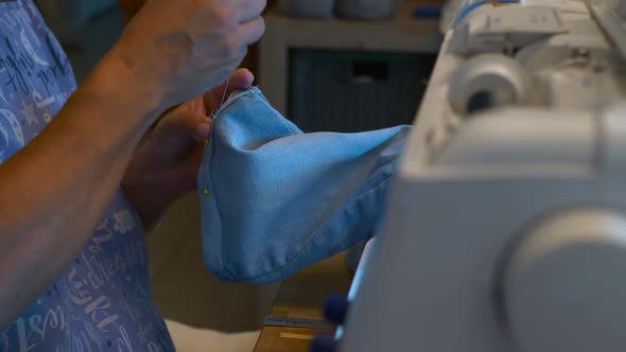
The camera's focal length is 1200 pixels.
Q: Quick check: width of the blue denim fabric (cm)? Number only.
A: 17.7
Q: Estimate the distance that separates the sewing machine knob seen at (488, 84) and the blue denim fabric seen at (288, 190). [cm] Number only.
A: 34.6
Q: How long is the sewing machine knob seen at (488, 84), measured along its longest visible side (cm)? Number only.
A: 5.6
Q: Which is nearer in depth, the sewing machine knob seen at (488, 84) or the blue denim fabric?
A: sewing machine knob
